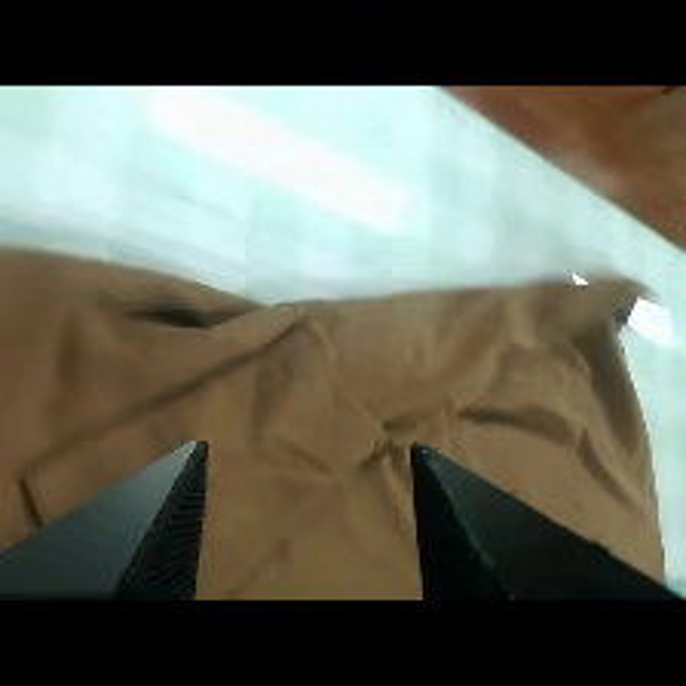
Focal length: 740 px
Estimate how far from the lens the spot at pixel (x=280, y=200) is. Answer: Approx. 0.433 m.
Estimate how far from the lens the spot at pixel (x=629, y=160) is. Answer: Approx. 0.672 m.
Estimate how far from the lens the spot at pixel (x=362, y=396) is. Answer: Approx. 0.446 m.
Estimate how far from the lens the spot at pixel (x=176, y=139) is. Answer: Approx. 0.392 m.
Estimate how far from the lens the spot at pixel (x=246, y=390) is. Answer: Approx. 0.389 m.
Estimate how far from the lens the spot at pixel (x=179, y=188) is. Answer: Approx. 0.388 m.
